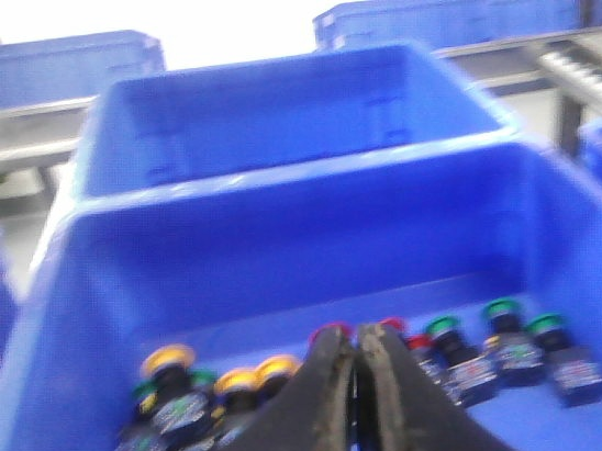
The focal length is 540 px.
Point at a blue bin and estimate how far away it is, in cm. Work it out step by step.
Location: (435, 22)
Endpoints: (314, 24), (487, 24)
Size in pixels = 487 - 314 = 173 px
True size ~ 51.3 cm
Distance = focal length * true size / size in pixels = 540 * 51.3 / 173 = 160.1 cm
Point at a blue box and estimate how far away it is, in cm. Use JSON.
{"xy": [177, 126], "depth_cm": 74.8}
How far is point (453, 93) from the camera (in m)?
0.641
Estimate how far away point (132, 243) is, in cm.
46.6
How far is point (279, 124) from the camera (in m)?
0.777
